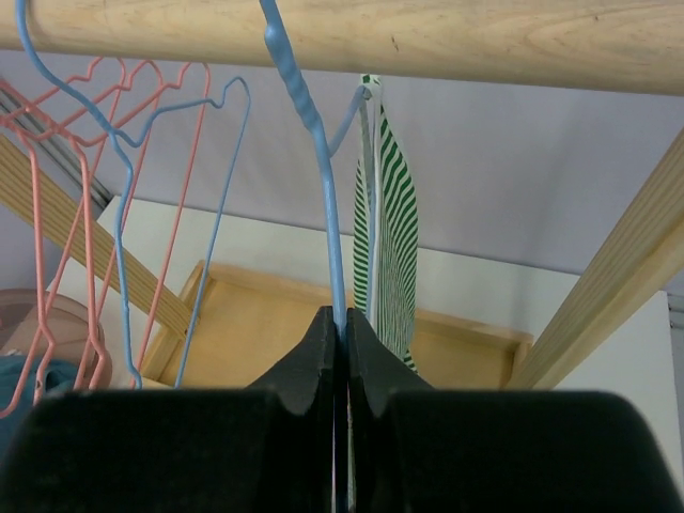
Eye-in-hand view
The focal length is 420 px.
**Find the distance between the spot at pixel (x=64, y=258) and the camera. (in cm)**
46.3 centimeters

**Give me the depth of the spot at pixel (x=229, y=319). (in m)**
0.735 meters

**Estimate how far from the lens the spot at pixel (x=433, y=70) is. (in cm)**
15.6 centimeters

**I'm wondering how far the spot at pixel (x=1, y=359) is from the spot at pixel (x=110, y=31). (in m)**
0.649 meters

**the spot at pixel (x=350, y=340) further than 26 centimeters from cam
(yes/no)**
No

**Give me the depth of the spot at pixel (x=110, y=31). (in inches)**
7.5 inches

